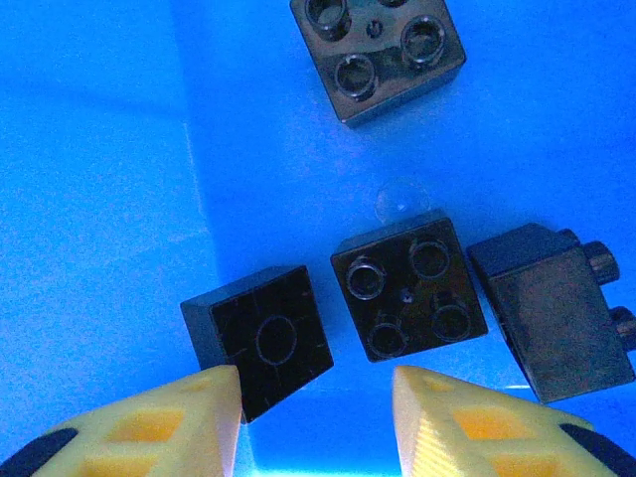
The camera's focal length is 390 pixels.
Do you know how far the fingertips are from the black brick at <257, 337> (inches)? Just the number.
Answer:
0.8
